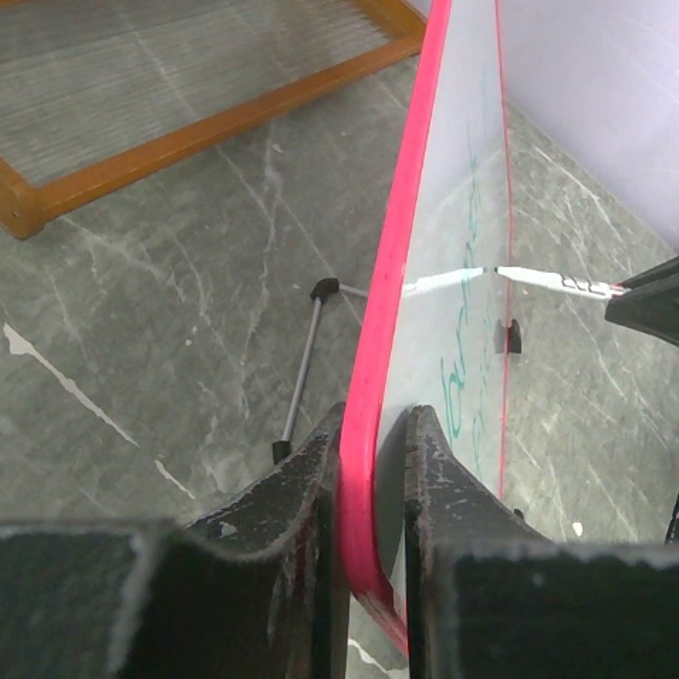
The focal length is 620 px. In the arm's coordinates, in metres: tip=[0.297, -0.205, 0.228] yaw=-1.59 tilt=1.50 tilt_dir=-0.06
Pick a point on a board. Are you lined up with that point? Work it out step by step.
Board: pixel (438, 311)
Going straight down, the gripper lands at: (383, 416)
Offset right in the image ≈ 0.012 m
Offset up in the image ≈ 0.032 m
Image right, in the arm's axes = (cos(yaw), sin(yaw)) = (cos(-1.59), sin(-1.59)) = (-0.019, -1.000)
Image up, in the arm's axes = (-sin(yaw), cos(yaw)) = (1.000, -0.019)
Move = offset right * image right + offset up * image up = 0.012 * (-0.019, -1.000) + 0.032 * (1.000, -0.019) = (0.032, -0.013) m
Goal = tip + move = (0.297, -0.205) + (0.032, -0.013) = (0.329, -0.218) m
Distance to move = sqrt(0.032^2 + (-0.013)^2) = 0.035 m
Lined up (within 0.02 m)? 0.035 >= 0.02, so no
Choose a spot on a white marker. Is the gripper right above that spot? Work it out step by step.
White marker: pixel (580, 287)
Going straight down, the gripper lands at: (383, 416)
Offset right in the image ≈ 0.146 m
Offset up in the image ≈ 0.151 m
Image right, in the arm's axes = (cos(yaw), sin(yaw)) = (cos(-1.59), sin(-1.59)) = (-0.019, -1.000)
Image up, in the arm's axes = (-sin(yaw), cos(yaw)) = (1.000, -0.019)
Move = offset right * image right + offset up * image up = 0.146 * (-0.019, -1.000) + 0.151 * (1.000, -0.019) = (0.148, -0.149) m
Goal = tip + move = (0.297, -0.205) + (0.148, -0.149) = (0.445, -0.354) m
Distance to move = sqrt(0.148^2 + (-0.149)^2) = 0.210 m
Lined up (within 0.02 m)? 0.210 >= 0.02, so no
